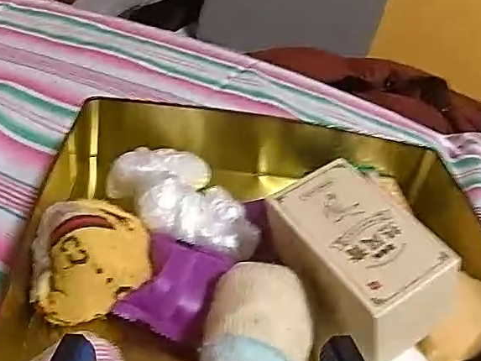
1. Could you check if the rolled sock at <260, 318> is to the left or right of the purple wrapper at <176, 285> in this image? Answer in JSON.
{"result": "right"}
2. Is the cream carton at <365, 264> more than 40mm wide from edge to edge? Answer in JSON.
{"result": true}
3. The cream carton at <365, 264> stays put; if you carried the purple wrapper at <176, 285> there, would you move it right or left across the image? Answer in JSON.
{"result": "right"}
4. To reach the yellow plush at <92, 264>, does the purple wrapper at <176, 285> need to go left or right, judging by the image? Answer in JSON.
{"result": "left"}
